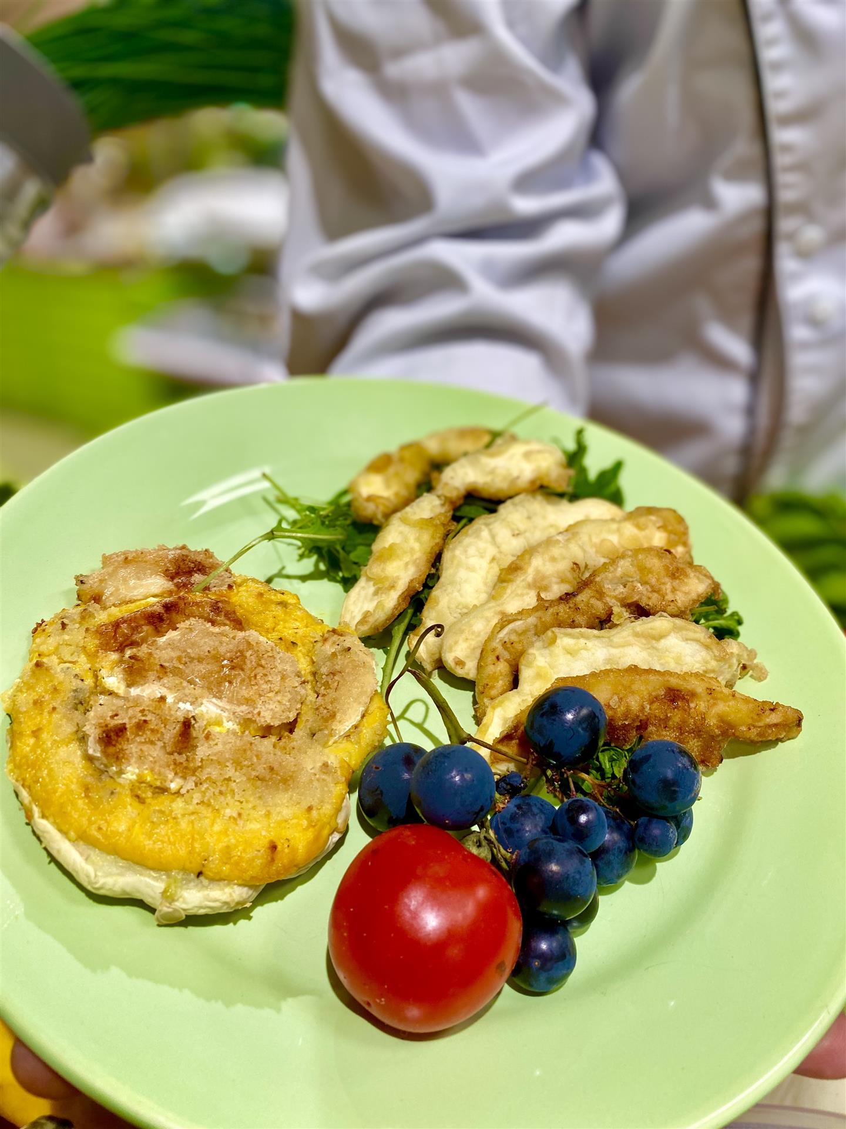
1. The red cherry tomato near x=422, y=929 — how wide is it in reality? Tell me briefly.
Somewhere near 44 mm.
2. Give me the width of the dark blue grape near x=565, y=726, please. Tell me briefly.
About 19 mm.
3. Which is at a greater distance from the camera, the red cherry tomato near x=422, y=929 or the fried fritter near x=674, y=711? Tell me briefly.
The fried fritter is deeper.
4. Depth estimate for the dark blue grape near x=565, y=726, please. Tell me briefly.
About 293 mm from the camera.
